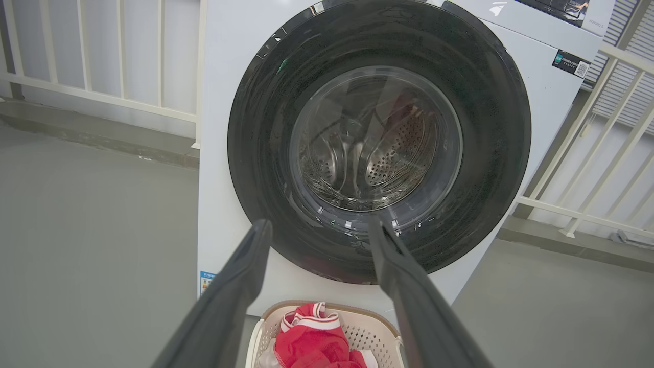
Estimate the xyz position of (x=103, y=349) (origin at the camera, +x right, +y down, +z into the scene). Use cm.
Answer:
(-39.1, 30.0, 42.0)

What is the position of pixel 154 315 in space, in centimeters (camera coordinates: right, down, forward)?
(-34.8, 27.8, 50.0)

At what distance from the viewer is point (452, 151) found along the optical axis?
1.349 ft

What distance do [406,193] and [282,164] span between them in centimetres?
23.4

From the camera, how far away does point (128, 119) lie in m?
1.10

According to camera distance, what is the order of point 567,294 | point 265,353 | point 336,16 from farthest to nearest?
1. point 567,294
2. point 265,353
3. point 336,16

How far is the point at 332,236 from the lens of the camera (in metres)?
0.44

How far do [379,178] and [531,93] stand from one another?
0.881ft

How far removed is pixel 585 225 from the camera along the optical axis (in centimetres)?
106.1

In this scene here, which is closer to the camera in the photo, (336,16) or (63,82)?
(336,16)

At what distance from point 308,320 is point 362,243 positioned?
15.8 centimetres

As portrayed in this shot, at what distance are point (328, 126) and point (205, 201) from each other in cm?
24.7

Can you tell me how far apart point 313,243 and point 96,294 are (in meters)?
0.47

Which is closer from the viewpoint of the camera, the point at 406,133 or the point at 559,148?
the point at 406,133

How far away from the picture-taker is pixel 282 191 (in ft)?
1.43

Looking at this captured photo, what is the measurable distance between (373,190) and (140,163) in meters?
0.99

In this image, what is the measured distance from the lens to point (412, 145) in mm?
442

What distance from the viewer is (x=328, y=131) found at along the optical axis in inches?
17.11

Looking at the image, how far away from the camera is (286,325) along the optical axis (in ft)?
1.44

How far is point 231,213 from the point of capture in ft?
1.44

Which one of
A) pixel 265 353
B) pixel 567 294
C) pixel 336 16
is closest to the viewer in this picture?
pixel 336 16

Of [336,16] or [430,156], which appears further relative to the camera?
[430,156]

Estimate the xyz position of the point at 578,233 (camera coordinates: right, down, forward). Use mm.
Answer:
(1133, 243, 1071)
